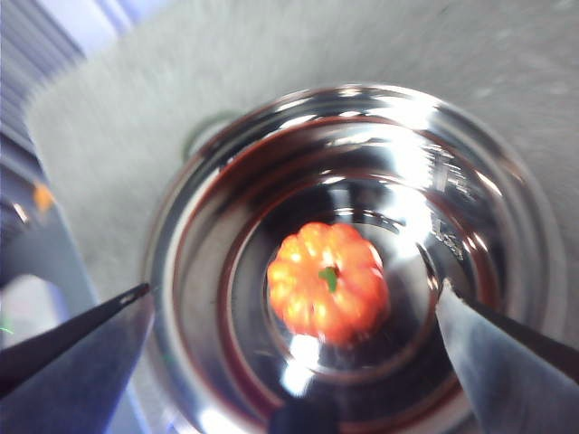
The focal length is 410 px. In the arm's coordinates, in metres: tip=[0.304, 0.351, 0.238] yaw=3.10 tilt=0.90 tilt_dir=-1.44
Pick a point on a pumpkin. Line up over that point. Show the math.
Pumpkin: pixel (327, 283)
Going straight down, the gripper lands at: (345, 377)
Offset right in the picture ≈ -0.002 m
Offset up in the picture ≈ 0.042 m
Picture right, in the arm's axes = (cos(yaw), sin(yaw)) = (cos(3.10), sin(3.10)) = (-0.999, 0.042)
Picture up, in the arm's axes = (-sin(yaw), cos(yaw)) = (-0.042, -0.999)
Move = offset right × picture right + offset up × picture up = -0.002 × (-0.999, 0.042) + 0.042 × (-0.042, -0.999) = (0.000, -0.042) m
Target = tip + move = (0.304, 0.351) + (0.000, -0.042) = (0.304, 0.309) m
Length of the move = √(0.000² + (-0.042)²) = 0.042 m
Lined up already (within 0.02 m)? 0.042 ≥ 0.02, so no
